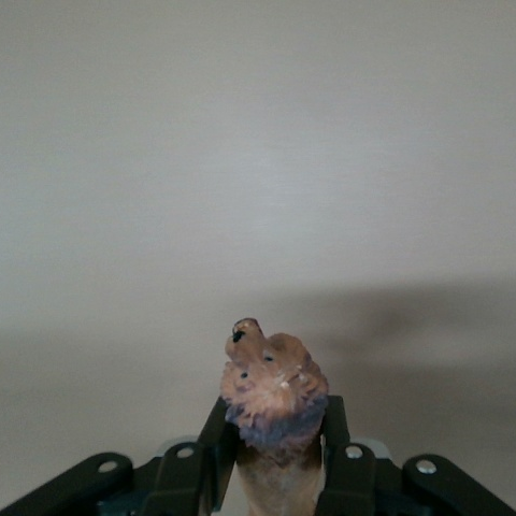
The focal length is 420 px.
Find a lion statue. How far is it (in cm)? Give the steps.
Pixel: (272, 385)
Opposite edges: (226, 416), (323, 420)
Size in pixels = √((323 − 226)² + (420 − 416)²) = 97 px
Actual size ≈ 3.2 cm
Depth = focal length × actual size ÷ size in pixels = 420 × 3.2 ÷ 97 = 13.9 cm
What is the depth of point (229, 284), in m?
0.277
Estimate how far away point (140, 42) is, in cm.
27.1
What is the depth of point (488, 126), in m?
0.254
